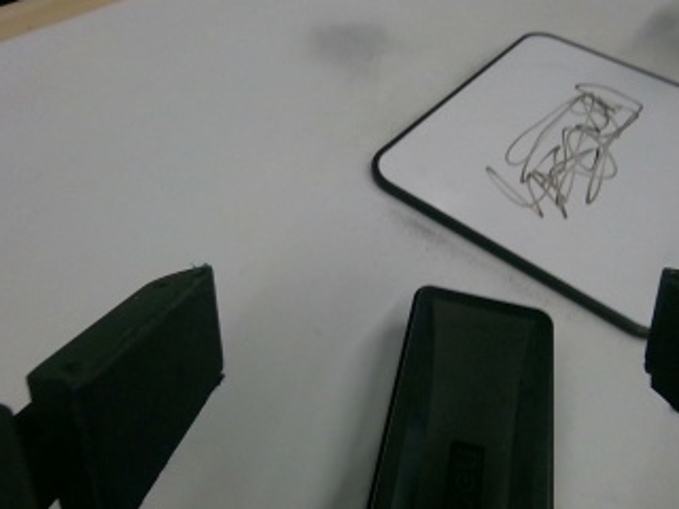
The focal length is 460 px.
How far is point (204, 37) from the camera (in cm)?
31.0
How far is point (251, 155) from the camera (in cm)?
24.0
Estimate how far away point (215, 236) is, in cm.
20.5
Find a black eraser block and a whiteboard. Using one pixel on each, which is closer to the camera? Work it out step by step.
Black eraser block: pixel (465, 450), depth ≈ 13.0 cm
Whiteboard: pixel (576, 158), depth ≈ 25.2 cm
Compare the depths: 13.0 < 25.2
Closer: black eraser block
